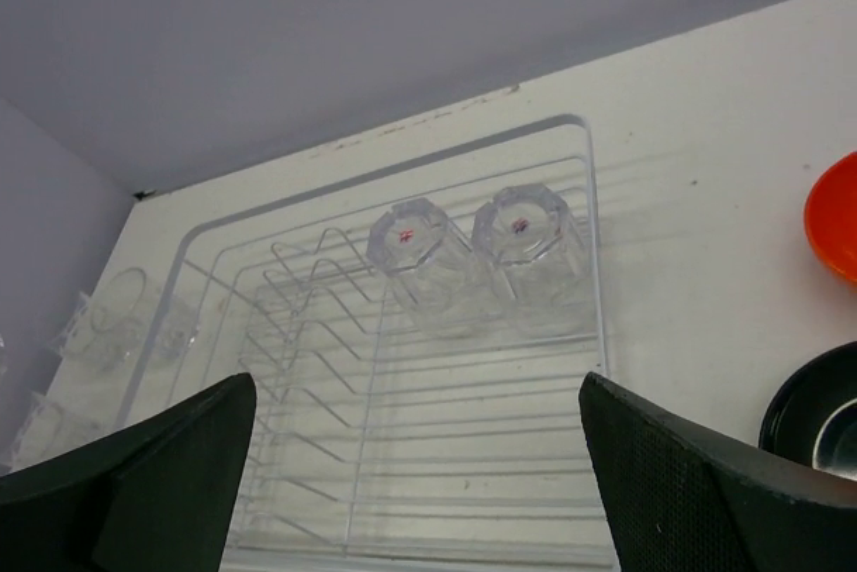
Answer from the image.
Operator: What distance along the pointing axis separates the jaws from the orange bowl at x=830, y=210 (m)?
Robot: 0.182
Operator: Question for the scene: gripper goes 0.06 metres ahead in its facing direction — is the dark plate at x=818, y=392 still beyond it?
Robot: yep
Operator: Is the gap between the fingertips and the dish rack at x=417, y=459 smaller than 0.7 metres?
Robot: yep
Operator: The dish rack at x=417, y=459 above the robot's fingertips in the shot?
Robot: nope
